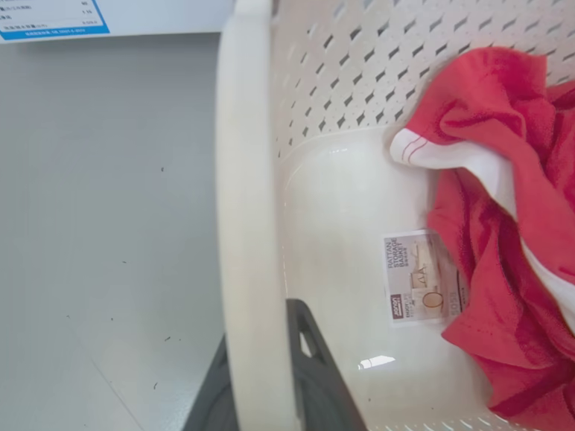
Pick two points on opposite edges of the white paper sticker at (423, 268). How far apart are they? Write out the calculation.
Physical span ≈ 5.9 cm
Opposite edges: (418, 230), (431, 321)
Span in pixels = √((431 − 418)² + (321 − 230)²) = 92 px
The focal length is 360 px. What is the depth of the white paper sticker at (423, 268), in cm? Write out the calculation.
Distance = focal length × physical span / span in pixels = 360 × 5.9 / 92 = 23.1 cm
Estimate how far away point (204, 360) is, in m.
0.223
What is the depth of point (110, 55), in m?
0.227
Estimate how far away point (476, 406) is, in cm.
21.8
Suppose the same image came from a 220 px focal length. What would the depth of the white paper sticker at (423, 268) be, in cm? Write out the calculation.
Distance = focal length × physical span / span in pixels = 220 × 5.9 / 92 = 14.1 cm
